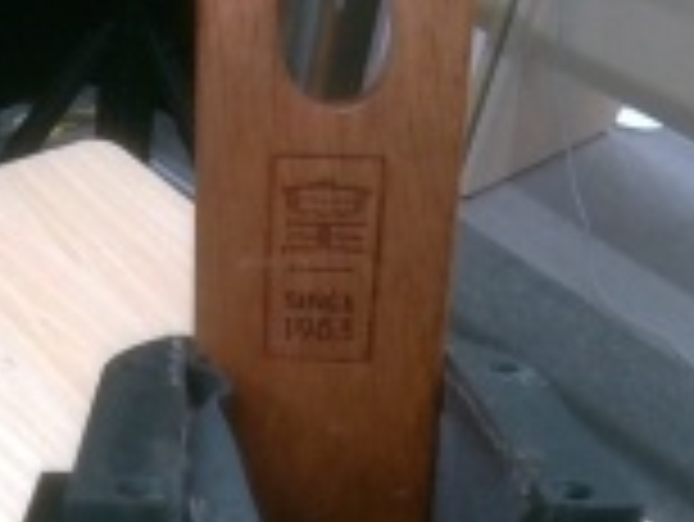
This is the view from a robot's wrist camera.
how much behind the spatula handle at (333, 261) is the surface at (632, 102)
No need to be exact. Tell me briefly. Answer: Around 1816 millimetres deeper.
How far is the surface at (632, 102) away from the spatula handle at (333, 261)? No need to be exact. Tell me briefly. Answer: Roughly 1909 millimetres in a straight line.
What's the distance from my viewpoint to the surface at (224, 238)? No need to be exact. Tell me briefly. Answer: Roughly 97 millimetres from the viewpoint.
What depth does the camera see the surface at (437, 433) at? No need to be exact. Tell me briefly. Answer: Roughly 104 millimetres.
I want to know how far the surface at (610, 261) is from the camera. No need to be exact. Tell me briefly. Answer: Around 2179 millimetres.
